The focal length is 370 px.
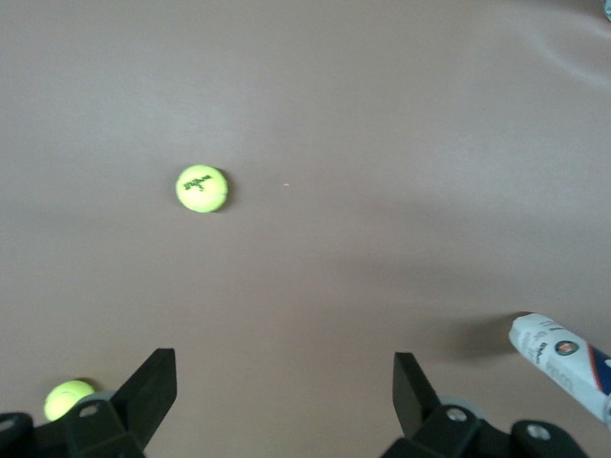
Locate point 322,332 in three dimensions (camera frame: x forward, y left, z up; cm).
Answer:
(62.4, -2.3, -16.8)

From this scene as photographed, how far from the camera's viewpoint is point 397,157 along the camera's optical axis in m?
0.57

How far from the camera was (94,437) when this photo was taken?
0.302 ft

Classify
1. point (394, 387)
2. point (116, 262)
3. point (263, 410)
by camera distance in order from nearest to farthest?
point (394, 387)
point (116, 262)
point (263, 410)

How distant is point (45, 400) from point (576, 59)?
102.7 cm

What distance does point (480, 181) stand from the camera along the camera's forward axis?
58.3 cm

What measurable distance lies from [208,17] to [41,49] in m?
0.25

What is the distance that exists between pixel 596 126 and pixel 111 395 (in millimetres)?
717

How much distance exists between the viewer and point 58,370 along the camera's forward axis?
630mm

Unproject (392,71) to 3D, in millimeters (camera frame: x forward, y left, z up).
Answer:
(552, -126, 243)

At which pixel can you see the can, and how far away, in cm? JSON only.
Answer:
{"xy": [564, 363], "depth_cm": 49.3}

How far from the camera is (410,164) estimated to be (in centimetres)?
57.7

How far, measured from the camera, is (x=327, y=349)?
63.0 centimetres

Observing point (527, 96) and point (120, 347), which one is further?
point (120, 347)

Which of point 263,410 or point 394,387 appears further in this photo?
point 263,410

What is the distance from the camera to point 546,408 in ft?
2.16

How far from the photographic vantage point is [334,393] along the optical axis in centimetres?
64.5

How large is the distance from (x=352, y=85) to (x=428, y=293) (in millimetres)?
354
